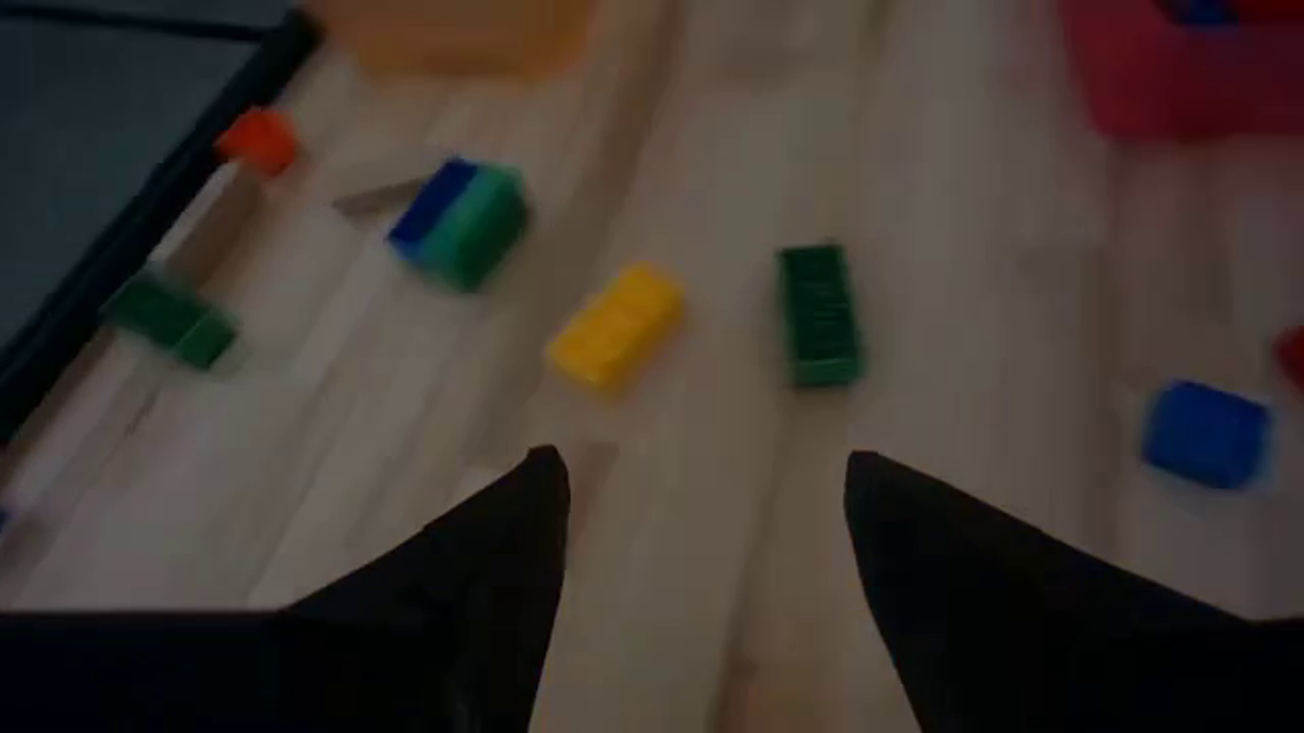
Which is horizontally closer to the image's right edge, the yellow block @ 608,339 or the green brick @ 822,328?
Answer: the green brick
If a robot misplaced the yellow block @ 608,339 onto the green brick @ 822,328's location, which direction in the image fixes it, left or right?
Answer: left
